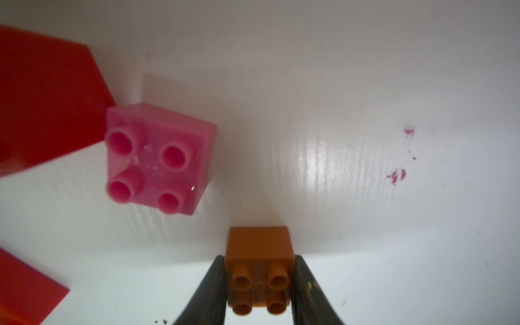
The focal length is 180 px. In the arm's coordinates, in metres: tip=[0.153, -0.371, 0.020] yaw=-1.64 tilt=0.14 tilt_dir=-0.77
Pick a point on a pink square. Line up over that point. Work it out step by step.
Pink square: pixel (159, 142)
Spot straight below the gripper: (259, 265)
Gap right in the image ≈ -0.035 m
Gap up in the image ≈ 0.065 m
Image right, in the arm's axes = (cos(yaw), sin(yaw)) = (cos(-1.64), sin(-1.64)) = (-0.069, -0.998)
Image up, in the arm's axes = (-sin(yaw), cos(yaw)) = (0.998, -0.069)
Move = gap right * image right + gap up * image up = -0.035 * (-0.069, -0.998) + 0.065 * (0.998, -0.069) = (0.067, 0.030) m
Goal = tip + move = (0.153, -0.371) + (0.067, 0.030) = (0.220, -0.341) m
Distance to move = sqrt(0.067^2 + 0.030^2) = 0.073 m
Lined up to begin with (within 0.02 m)? 0.073 >= 0.02, so no
